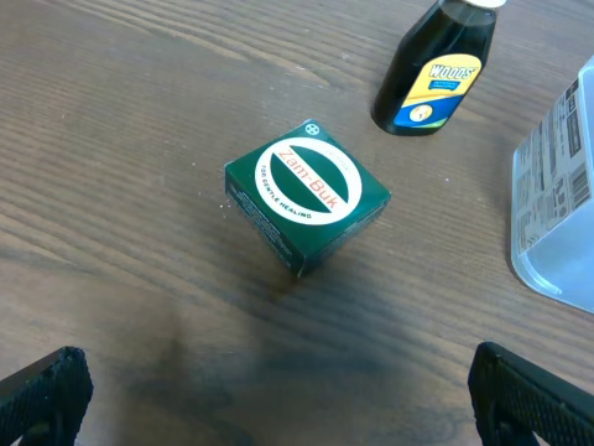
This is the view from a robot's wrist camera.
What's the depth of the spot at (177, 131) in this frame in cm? 24cm or so.
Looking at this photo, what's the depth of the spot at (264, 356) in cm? Its depth is about 19cm.
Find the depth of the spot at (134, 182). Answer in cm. It's roughly 22cm from the lens.
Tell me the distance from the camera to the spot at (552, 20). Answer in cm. The camera is 39cm from the spot at (552, 20).
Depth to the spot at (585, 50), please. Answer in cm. Close to 37cm.
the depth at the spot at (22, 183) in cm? I'd estimate 21cm.
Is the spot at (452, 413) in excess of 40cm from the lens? no
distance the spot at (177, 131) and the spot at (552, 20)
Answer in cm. Around 37cm, point to point.
